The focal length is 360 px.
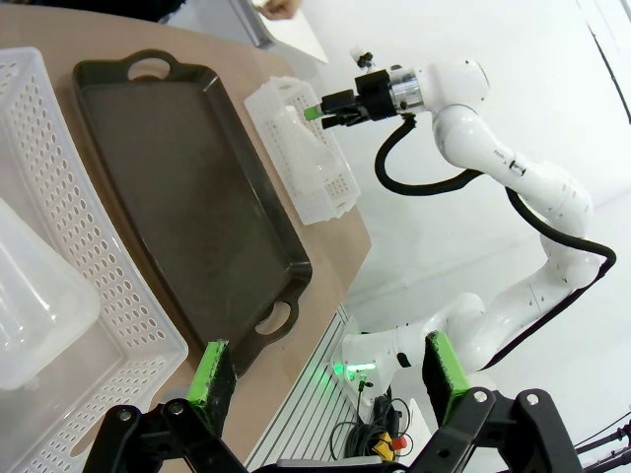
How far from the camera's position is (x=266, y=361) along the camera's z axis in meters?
0.460

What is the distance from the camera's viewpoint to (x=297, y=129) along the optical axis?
0.614 metres

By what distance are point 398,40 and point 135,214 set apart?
1.421m

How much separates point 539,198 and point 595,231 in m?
1.079

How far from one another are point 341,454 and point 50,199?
2.855 feet

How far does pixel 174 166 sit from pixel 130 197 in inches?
3.61

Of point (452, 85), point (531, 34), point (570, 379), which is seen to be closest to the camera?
point (452, 85)

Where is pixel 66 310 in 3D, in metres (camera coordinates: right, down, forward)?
(-0.161, 0.046, 0.189)

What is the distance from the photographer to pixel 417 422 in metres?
1.179

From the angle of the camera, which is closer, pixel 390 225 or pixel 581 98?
pixel 581 98

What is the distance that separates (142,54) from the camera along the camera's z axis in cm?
37.2

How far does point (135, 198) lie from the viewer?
0.352 m

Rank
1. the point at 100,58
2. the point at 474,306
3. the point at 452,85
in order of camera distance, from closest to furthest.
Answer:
the point at 100,58
the point at 452,85
the point at 474,306

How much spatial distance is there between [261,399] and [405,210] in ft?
4.429

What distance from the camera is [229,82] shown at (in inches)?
24.29

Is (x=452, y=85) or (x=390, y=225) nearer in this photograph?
(x=452, y=85)

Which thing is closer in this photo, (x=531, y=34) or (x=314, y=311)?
(x=314, y=311)

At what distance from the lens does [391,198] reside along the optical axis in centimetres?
163.4

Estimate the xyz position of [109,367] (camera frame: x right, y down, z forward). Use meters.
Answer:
(-0.183, 0.113, 0.268)

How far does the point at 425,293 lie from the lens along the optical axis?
1737 mm

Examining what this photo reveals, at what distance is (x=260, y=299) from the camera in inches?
19.39

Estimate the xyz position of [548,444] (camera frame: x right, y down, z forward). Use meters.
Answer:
(0.059, 0.051, 0.066)

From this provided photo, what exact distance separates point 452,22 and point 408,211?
0.889 metres
